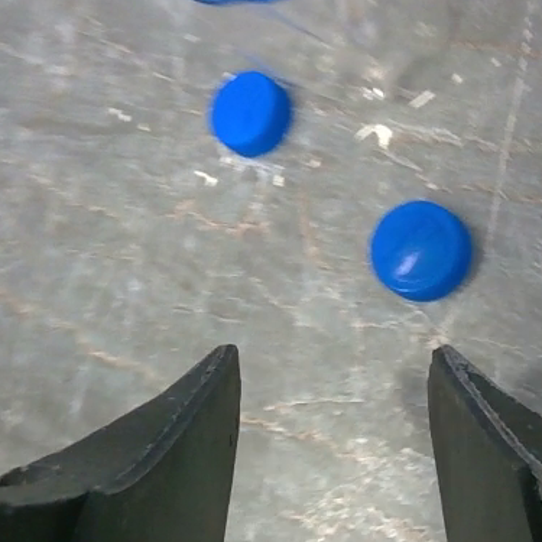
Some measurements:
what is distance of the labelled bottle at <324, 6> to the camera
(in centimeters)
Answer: Roughly 23.3 cm.
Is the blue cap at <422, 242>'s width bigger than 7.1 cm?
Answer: no
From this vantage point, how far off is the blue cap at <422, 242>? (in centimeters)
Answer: It's roughly 18.8 cm from the lens.
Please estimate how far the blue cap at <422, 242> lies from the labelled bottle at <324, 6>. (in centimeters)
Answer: roughly 10.7 cm
